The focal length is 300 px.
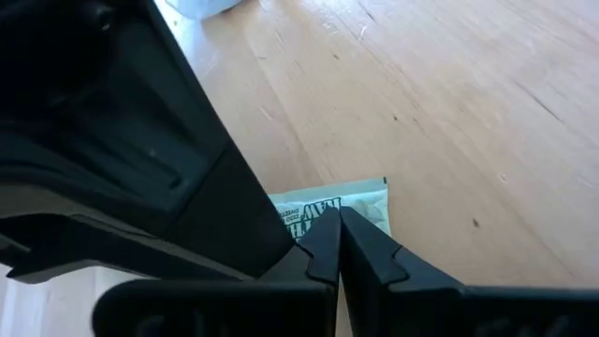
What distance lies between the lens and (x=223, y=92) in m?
0.145

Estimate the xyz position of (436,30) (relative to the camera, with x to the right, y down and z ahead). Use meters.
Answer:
(0.046, -0.048, 0.103)

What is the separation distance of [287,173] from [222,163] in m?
0.047

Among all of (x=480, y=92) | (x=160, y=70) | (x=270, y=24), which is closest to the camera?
(x=160, y=70)

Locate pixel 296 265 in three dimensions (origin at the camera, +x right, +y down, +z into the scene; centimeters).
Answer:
(-0.1, 2.0, 6.6)

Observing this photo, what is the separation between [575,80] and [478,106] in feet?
0.075

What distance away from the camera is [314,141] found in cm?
11.3

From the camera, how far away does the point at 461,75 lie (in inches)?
3.70

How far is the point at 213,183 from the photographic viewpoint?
6.8 centimetres

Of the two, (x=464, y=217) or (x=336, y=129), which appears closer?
(x=464, y=217)

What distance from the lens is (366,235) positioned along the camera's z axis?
0.083m

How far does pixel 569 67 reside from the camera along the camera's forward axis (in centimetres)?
8.2

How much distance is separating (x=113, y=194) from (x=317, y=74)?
87 millimetres

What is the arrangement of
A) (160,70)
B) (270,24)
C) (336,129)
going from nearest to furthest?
(160,70) → (336,129) → (270,24)

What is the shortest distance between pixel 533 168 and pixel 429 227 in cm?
3.0

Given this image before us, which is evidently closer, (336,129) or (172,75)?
(172,75)

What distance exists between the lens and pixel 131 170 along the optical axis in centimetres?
6.2

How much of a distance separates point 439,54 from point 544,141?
0.137ft

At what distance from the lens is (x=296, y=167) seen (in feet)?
0.372

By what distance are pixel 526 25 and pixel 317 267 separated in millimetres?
94

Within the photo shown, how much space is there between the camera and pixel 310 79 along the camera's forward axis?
123mm

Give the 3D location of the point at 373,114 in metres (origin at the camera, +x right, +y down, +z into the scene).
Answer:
(0.025, -0.020, 0.106)

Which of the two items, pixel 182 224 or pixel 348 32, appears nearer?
pixel 182 224
